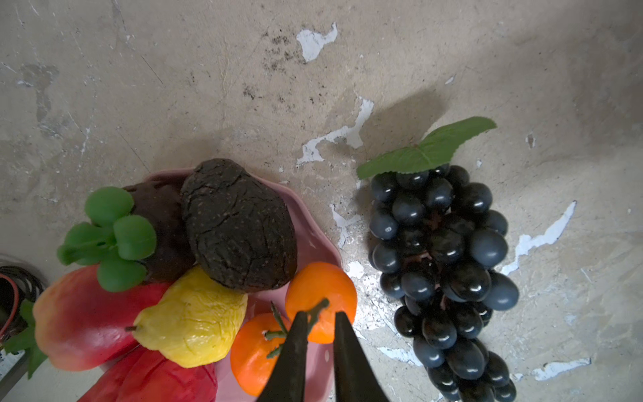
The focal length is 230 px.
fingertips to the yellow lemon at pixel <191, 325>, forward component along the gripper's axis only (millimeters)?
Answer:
17 millimetres.
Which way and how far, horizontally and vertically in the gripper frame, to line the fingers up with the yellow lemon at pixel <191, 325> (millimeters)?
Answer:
Left 70 millimetres, down 24 millimetres.
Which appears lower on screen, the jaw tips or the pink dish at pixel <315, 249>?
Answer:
The jaw tips.
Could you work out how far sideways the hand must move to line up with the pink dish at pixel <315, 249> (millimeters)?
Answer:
Left 3 millimetres.
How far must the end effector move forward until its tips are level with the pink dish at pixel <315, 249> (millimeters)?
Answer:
68 millimetres.
